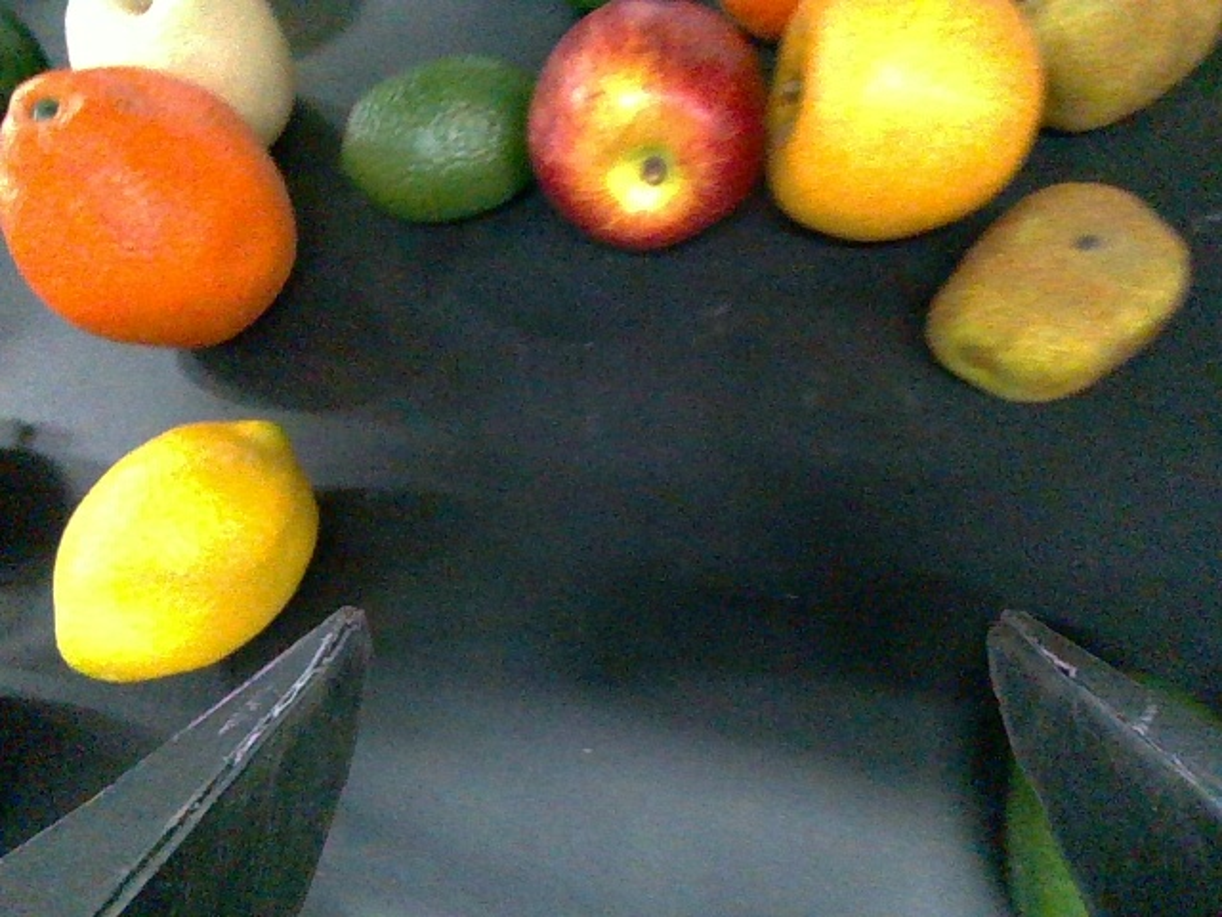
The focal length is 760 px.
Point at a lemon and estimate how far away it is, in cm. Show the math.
Position in the image: (184, 551)
Edge pixels: (179, 427), (191, 672)
Apparent size = √((191 - 179)² + (672 - 427)²) = 245 px
Actual size ≈ 7.2 cm
Distance from the camera = focal length × actual size / apparent size = 760 × 7.2 / 245 = 22.3 cm
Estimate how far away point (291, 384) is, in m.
0.285
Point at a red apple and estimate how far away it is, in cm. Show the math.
Position in the image: (650, 117)
Edge pixels: (527, 126), (762, 126)
Apparent size = 762 - 527 = 235 px
Actual size ≈ 7.6 cm
Distance from the camera = focal length × actual size / apparent size = 760 × 7.6 / 235 = 24.6 cm
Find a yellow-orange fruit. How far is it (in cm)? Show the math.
Position in the image: (900, 104)
Edge pixels: (770, 121), (1039, 121)
Apparent size = 1039 - 770 = 269 px
Actual size ≈ 7.8 cm
Distance from the camera = focal length × actual size / apparent size = 760 × 7.8 / 269 = 22.0 cm
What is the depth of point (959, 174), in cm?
22.2
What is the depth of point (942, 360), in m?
0.234
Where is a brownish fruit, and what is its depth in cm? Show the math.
Position in the image: (1062, 287)
Edge pixels: (987, 232), (1125, 358)
Apparent size = √((1125 - 987)² + (358 - 232)²) = 187 px
Actual size ≈ 5.2 cm
Distance from the camera = focal length × actual size / apparent size = 760 × 5.2 / 187 = 21.1 cm
